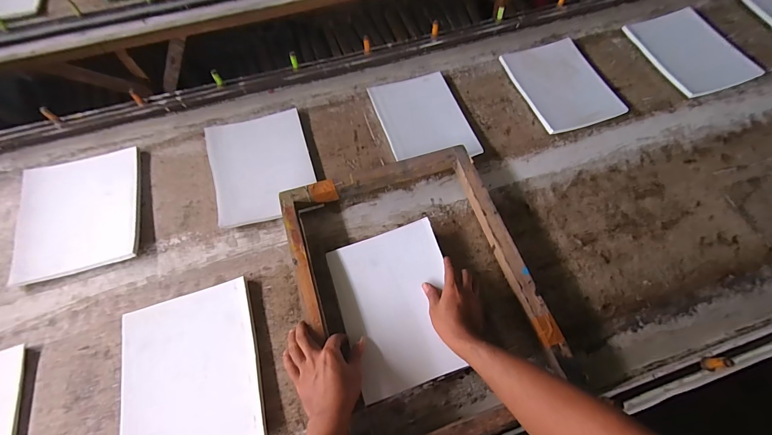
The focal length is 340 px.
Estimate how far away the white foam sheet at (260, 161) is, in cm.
77.8
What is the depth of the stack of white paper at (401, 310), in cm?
61.9
